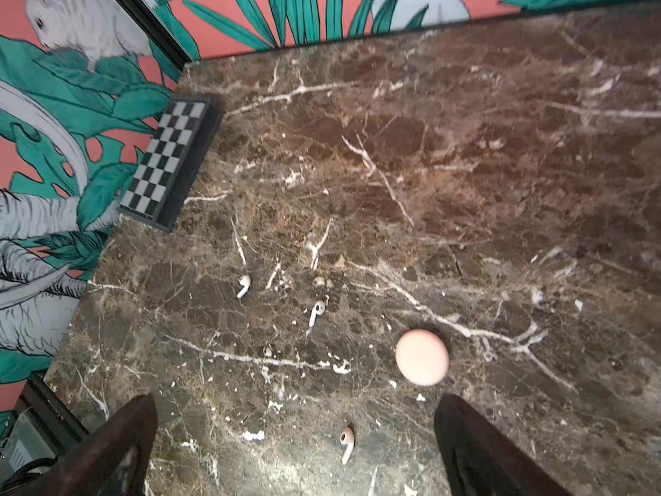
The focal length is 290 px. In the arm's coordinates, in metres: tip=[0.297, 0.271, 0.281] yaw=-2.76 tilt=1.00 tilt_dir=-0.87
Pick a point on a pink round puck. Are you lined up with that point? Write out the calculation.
Pink round puck: pixel (420, 349)
Where the gripper would land, going straight down: (401, 400)
Error right in the image: about 0.028 m
Error up in the image: about 0.044 m
Image right, in the arm's axes = (cos(yaw), sin(yaw)) = (cos(-2.76), sin(-2.76)) = (-0.928, -0.372)
Image up, in the arm's axes = (-sin(yaw), cos(yaw)) = (0.372, -0.928)
Move = error right * image right + error up * image up = 0.028 * (-0.928, -0.372) + 0.044 * (0.372, -0.928) = (-0.010, -0.051) m
New position = tip + move = (0.297, 0.271) + (-0.010, -0.051) = (0.287, 0.220) m
Distance to move = sqrt((-0.010)^2 + (-0.051)^2) = 0.052 m
Lined up (within 0.02 m)? 0.052 >= 0.02, so no
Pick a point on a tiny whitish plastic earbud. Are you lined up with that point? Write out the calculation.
Tiny whitish plastic earbud: pixel (347, 436)
Where the gripper would land, going straight down: (401, 400)
Error right in the image: about -0.058 m
Error up in the image: about -0.031 m
Image right, in the arm's axes = (cos(yaw), sin(yaw)) = (cos(-2.76), sin(-2.76)) = (-0.928, -0.372)
Image up, in the arm's axes = (-sin(yaw), cos(yaw)) = (0.372, -0.928)
Move = error right * image right + error up * image up = -0.058 * (-0.928, -0.372) + (-0.031) * (0.372, -0.928) = (0.042, 0.050) m
New position = tip + move = (0.297, 0.271) + (0.042, 0.050) = (0.339, 0.321) m
Distance to move = sqrt(0.042^2 + 0.050^2) = 0.065 m
Lined up (within 0.02 m)? 0.065 >= 0.02, so no
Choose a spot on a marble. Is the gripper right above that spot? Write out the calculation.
Marble: pixel (464, 181)
Where the gripper would land, going straight down: (401, 400)
Error right in the image: about 0.108 m
Error up in the image: about 0.214 m
Image right, in the arm's axes = (cos(yaw), sin(yaw)) = (cos(-2.76), sin(-2.76)) = (-0.928, -0.372)
Image up, in the arm's axes = (-sin(yaw), cos(yaw)) = (0.372, -0.928)
Move = error right * image right + error up * image up = 0.108 * (-0.928, -0.372) + 0.214 * (0.372, -0.928) = (-0.021, -0.239) m
New position = tip + move = (0.297, 0.271) + (-0.021, -0.239) = (0.276, 0.032) m
Distance to move = sqrt((-0.021)^2 + (-0.239)^2) = 0.240 m
Lined up (within 0.02 m)? 0.240 >= 0.02, so no
